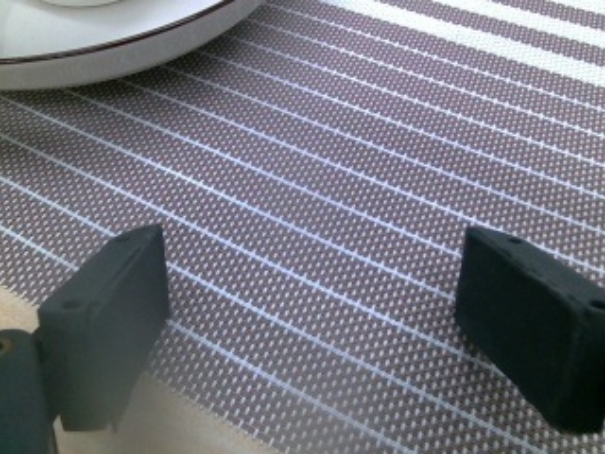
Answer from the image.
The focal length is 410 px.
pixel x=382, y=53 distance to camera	155 mm
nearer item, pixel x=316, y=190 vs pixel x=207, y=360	pixel x=207, y=360
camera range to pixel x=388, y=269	112 mm
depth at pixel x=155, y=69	145 mm
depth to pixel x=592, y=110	145 mm
